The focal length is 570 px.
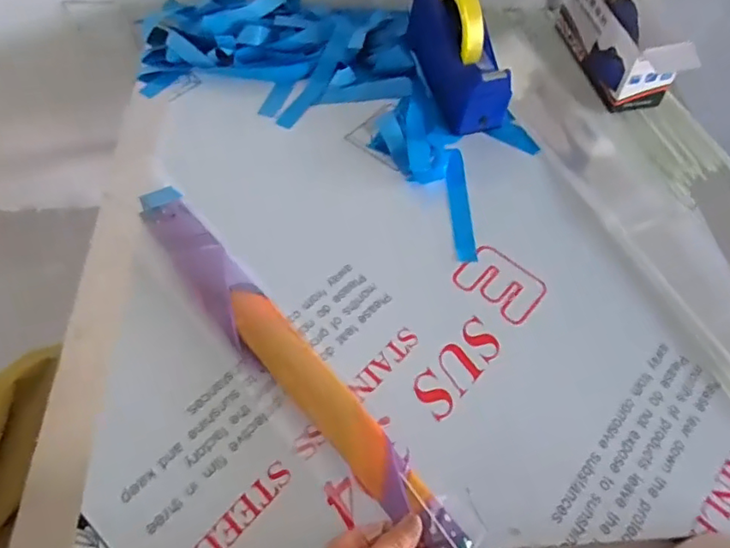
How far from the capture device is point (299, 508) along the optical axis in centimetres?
50.5

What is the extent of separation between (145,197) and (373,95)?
0.328 m

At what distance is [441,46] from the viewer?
0.727 meters

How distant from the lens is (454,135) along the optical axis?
29.48 inches

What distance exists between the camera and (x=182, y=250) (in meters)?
0.615

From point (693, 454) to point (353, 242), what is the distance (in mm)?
399

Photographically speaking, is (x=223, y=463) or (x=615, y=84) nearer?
(x=223, y=463)

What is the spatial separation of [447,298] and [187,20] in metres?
0.583

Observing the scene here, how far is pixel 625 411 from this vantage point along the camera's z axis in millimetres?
551

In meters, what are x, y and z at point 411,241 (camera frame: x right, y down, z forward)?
(0.054, -0.038, 0.654)

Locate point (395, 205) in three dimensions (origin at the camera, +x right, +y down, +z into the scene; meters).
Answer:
(0.037, -0.082, 0.678)

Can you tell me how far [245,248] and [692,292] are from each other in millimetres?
493

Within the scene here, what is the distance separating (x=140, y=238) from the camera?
637 mm

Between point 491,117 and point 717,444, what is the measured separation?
44.3 cm

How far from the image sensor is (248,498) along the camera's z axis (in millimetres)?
504

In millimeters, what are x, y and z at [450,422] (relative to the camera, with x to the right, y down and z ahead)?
(82, 141, 548)

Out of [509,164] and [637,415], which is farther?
[509,164]

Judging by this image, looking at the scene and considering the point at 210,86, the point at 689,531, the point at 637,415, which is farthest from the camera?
the point at 210,86

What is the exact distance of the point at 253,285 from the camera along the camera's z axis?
0.601 metres

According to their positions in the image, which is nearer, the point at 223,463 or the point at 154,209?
the point at 223,463

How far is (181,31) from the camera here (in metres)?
0.842

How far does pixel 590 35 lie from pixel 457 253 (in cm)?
40.9

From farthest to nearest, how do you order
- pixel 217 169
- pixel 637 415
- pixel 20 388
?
pixel 217 169
pixel 20 388
pixel 637 415
